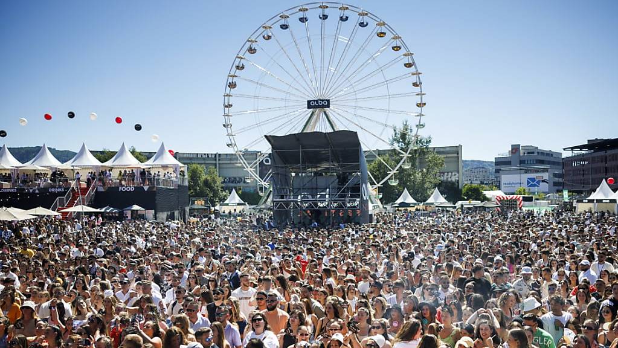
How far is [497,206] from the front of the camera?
169 feet

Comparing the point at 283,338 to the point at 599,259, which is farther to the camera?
the point at 599,259

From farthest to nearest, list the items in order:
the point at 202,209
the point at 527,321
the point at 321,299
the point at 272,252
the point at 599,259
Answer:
the point at 202,209 > the point at 272,252 > the point at 599,259 > the point at 321,299 > the point at 527,321

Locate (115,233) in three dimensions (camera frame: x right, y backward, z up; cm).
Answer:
(-706, -2066, -217)

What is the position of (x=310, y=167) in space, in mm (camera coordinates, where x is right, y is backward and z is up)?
(102, -31922, 357)

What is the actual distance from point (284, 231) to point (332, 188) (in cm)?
1256

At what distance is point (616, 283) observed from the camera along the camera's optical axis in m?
7.23

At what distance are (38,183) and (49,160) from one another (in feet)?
20.7

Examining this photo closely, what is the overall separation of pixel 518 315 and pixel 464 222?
22502 mm

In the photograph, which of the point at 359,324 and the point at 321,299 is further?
the point at 321,299

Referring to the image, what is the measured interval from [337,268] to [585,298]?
14.7 ft

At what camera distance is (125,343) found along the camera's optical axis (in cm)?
499

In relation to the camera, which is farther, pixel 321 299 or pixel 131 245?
pixel 131 245

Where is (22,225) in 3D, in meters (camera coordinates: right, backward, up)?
(-13.16, -26.08, -2.37)

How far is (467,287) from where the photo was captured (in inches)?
319

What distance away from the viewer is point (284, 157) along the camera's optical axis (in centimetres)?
3142

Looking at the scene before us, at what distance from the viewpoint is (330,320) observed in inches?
251

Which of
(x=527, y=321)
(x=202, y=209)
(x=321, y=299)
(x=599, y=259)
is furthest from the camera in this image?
(x=202, y=209)

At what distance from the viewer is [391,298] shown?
8.11m

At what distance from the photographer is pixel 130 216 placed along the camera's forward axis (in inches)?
1425

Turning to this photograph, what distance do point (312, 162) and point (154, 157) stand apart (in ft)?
47.9

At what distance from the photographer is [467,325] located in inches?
237

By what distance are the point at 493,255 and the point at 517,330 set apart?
25.2 ft
